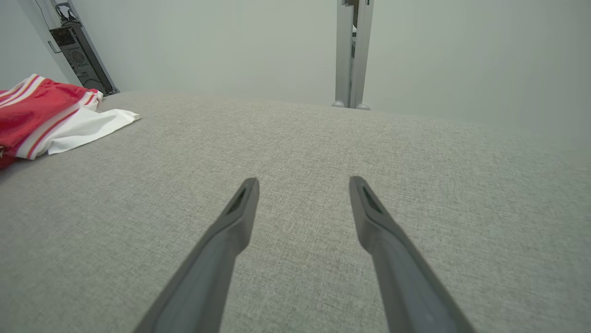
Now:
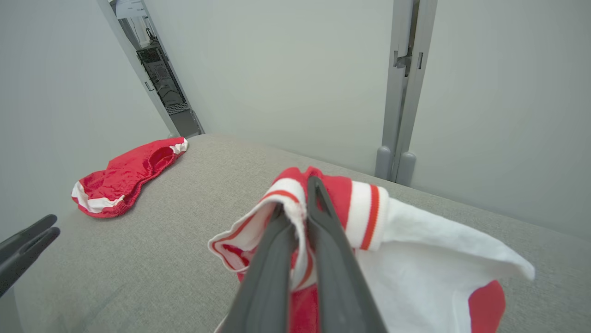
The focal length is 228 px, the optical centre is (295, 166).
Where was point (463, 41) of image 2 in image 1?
out of view
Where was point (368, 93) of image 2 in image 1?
[318, 42]
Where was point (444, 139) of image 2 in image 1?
[396, 84]
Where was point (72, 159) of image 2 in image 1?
out of view
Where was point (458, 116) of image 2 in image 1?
[407, 55]
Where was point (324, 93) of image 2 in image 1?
[271, 49]
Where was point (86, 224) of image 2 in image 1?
out of view
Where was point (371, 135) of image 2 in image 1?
[324, 92]
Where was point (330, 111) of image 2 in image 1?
[280, 70]
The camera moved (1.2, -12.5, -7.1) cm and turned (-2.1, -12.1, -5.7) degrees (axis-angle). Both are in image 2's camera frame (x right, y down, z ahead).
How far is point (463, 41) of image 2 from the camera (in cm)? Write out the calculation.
Match in image 1: out of view, so can't triangulate
Depth ≈ 42.5 cm
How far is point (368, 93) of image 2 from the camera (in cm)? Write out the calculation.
Match in image 1: (318, 42)
Lens distortion: small
Without the rotation = (318, 42) rotated by (2.1, 12.1, 5.7) degrees = (383, 30)
Shift in y = 30 - 93 = -63 px
Pixels from centre = 30 - 166 = -136 px
Depth = (focal length · move down - pixels from centre · move ahead) / shift = (228 · (-12.5) - (-136) · (-7.1)) / (-63) = (-2850 - 965.6) / (-63) = -3815.6 / (-63) = 60.6 cm
